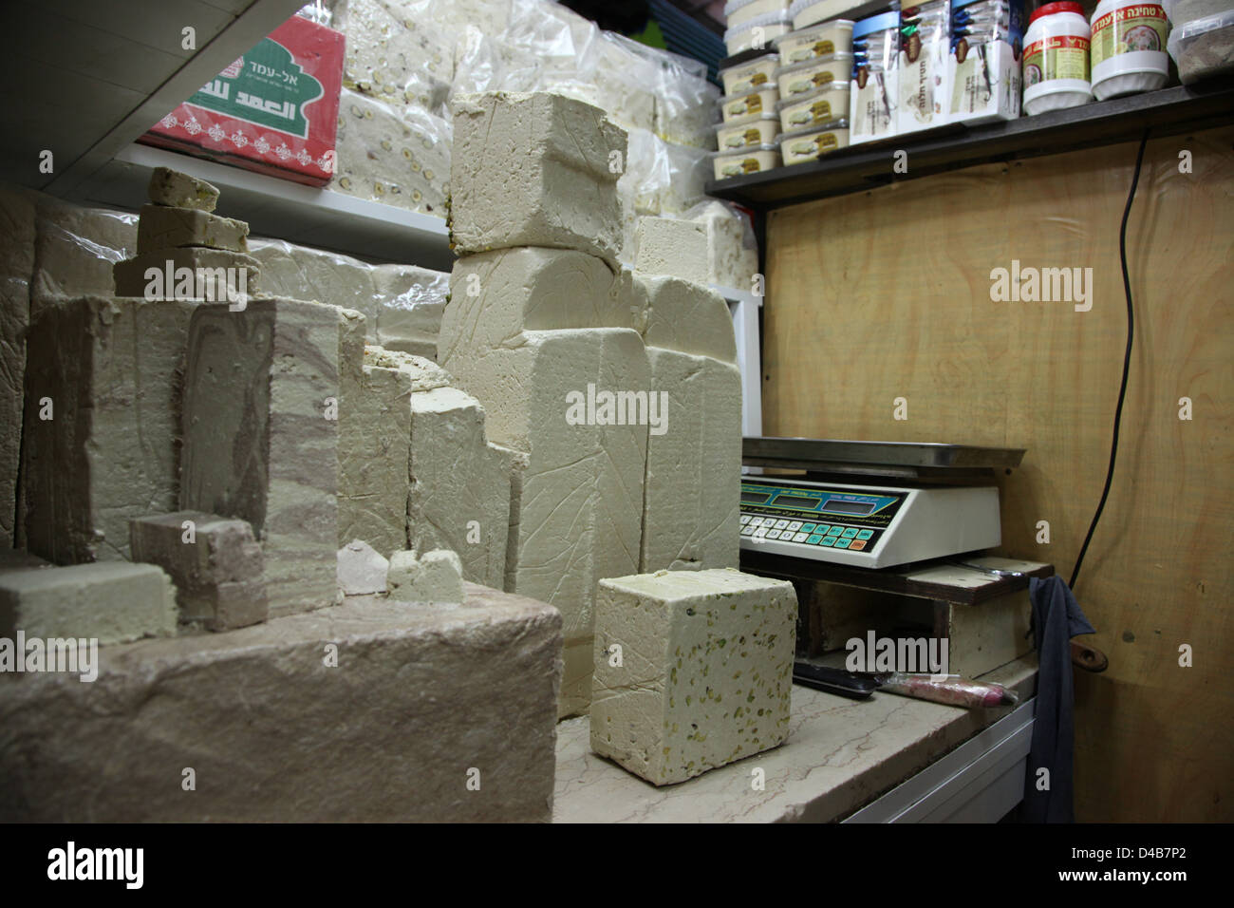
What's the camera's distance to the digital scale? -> 1.3 meters
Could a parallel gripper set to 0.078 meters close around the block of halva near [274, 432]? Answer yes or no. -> no
